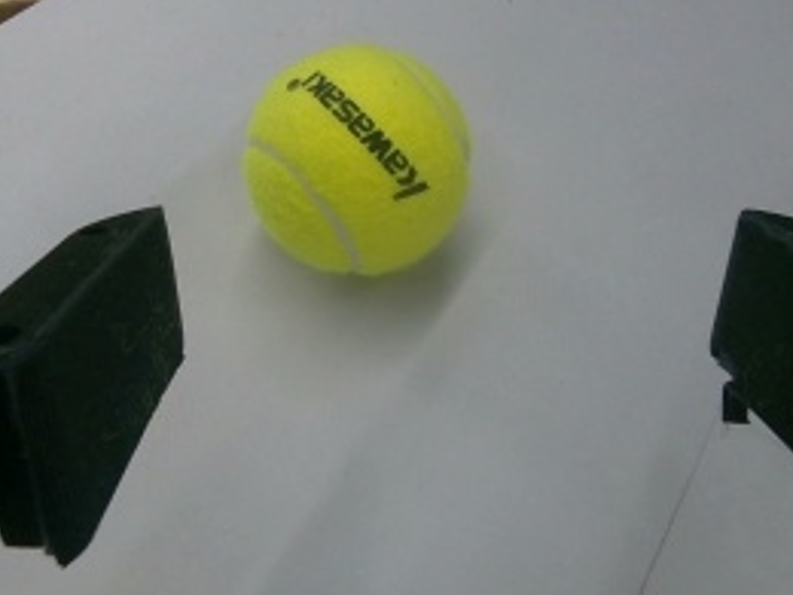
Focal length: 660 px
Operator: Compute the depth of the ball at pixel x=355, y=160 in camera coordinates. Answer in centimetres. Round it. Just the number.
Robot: 17
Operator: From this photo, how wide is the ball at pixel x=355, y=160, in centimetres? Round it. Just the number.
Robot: 6
